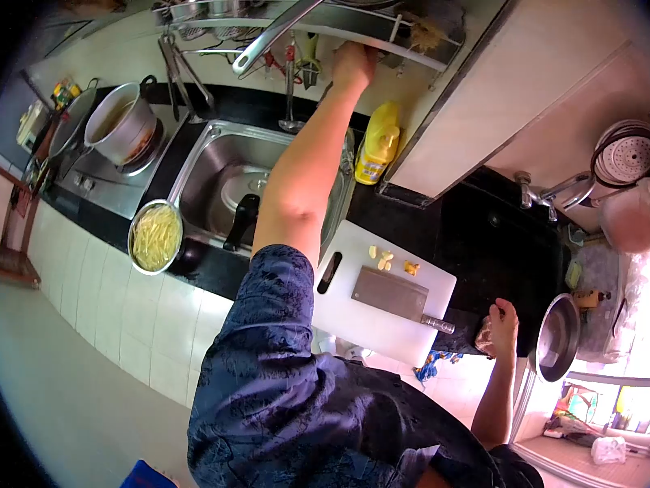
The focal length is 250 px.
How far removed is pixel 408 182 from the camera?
1.842 feet

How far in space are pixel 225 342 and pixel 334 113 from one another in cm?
31.0

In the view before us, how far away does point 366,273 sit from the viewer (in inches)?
23.86

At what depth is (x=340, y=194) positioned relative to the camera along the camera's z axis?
2.261 feet

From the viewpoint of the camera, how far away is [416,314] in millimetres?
581

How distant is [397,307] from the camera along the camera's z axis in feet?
1.929

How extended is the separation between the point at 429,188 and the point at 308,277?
1.454 ft

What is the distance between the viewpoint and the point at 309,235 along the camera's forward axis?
29.1cm

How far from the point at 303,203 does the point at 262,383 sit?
206 mm

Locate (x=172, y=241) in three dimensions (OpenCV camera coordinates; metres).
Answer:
(-0.388, -0.006, 0.548)

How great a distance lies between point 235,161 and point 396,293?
71.8cm

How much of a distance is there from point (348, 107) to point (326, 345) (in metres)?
1.132

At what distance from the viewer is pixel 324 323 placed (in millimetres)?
580

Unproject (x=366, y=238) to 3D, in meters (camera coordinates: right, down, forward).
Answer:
(0.105, -0.015, 0.622)

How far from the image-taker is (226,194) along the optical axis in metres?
0.735

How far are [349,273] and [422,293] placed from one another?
197 mm

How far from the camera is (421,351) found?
0.570m

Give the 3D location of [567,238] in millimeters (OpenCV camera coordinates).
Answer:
(994, -22, 663)
